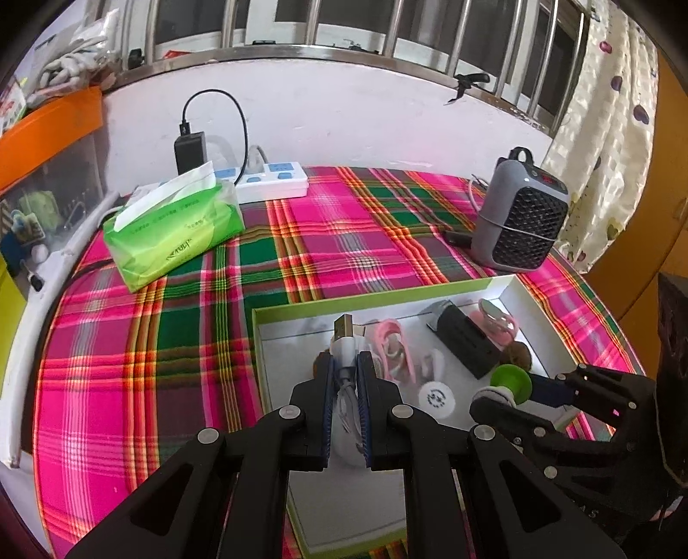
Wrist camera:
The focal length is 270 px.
1. Which is at a greater distance from the camera, the surface at (471, 207) or the surface at (350, 322)? Answer in a sentence.
From the camera's viewpoint, the farther of the surface at (471, 207) and the surface at (350, 322) is the surface at (471, 207).
2. need distance the surface at (472, 269) to the surface at (510, 95)
Answer in a sentence.
Measured point to point, the surface at (472, 269) and the surface at (510, 95) are 60.3 centimetres apart.
3. Which one is closer to the lens, the surface at (510, 95) or the surface at (411, 301), in this image? Answer in a sentence.
The surface at (510, 95) and the surface at (411, 301) differ in depth, and the closer of them is the surface at (411, 301).
4. From this vantage point, how far off is the surface at (225, 296)? Answer in a sentence.
The distance between the lens and the surface at (225, 296) is 20.5 centimetres.
